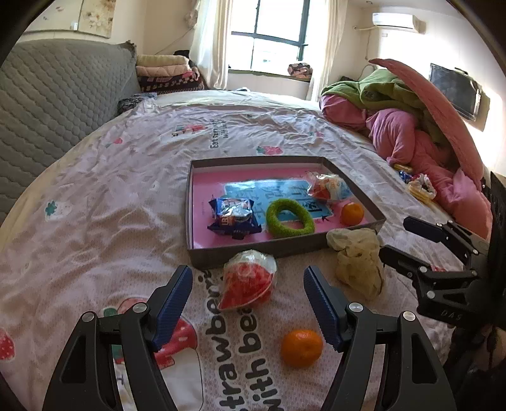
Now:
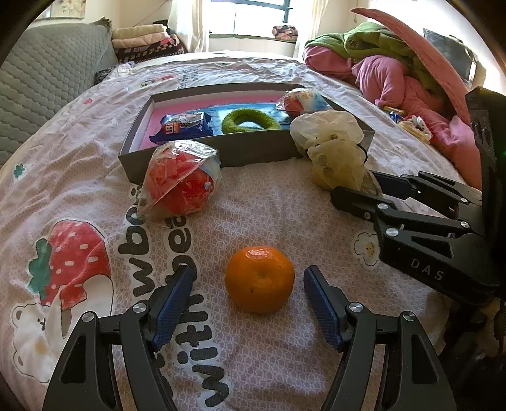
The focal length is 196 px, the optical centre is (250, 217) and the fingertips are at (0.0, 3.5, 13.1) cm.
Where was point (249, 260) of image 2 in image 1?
[299, 341]
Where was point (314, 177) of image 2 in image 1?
[339, 273]
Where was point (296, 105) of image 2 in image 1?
[324, 193]
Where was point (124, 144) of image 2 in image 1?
[187, 232]
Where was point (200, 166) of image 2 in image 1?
[271, 283]
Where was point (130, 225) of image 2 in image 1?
[213, 315]
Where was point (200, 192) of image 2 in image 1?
[267, 296]
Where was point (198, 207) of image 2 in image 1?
[262, 302]
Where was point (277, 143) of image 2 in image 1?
[313, 242]
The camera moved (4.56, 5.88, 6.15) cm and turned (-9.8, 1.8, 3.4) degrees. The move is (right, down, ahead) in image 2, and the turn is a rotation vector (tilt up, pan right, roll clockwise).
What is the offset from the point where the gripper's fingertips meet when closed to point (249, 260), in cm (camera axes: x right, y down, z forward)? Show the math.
Same point in image 1: (299, 341)
Lens distortion: too large to triangulate
Depth: about 10.1 cm
Right of the camera = (x - centre x) * depth / focal length = (249 - 250) * 10.1 / 196 = -0.1 cm
Down from the camera = (y - centre y) * depth / focal length = (260 - 217) * 10.1 / 196 = 2.2 cm
Offset = (right, down, depth) - fingertips = (-0.1, 2.2, 10.1) - (0.0, 3.5, 13.1) = (-0.1, -1.3, -3.0) cm
Between the fingers? no
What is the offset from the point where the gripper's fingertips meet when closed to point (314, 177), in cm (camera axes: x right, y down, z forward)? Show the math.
Same point in image 1: (339, 273)
Lens distortion: too large to triangulate
Depth: about 15.7 cm
Right of the camera: about 5.5 cm
Down from the camera: about -3.4 cm
Offset = (right, down, depth) - fingertips = (5.5, -3.4, 15.7) - (0.0, 3.5, 13.1) = (5.5, -6.9, 2.6) cm
Between the fingers? no
